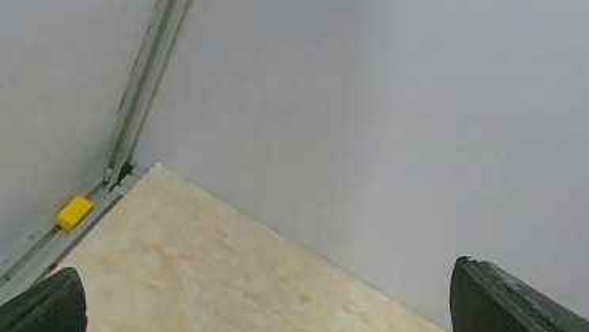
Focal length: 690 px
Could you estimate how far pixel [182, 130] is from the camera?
~0.899 m.
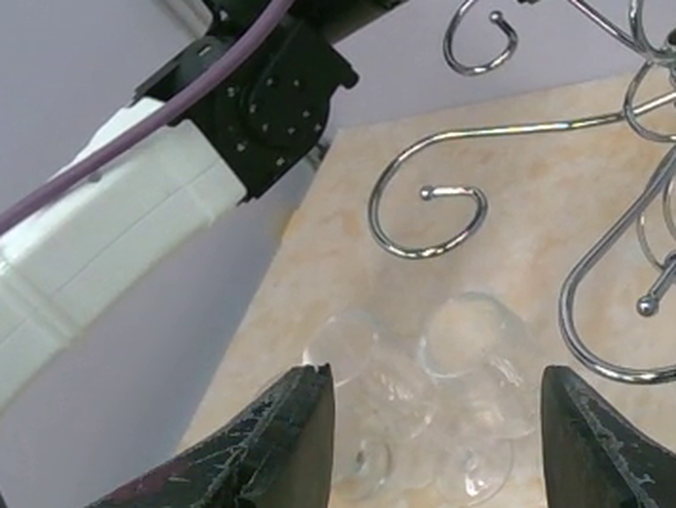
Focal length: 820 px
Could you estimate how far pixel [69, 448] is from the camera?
~0.857 m.
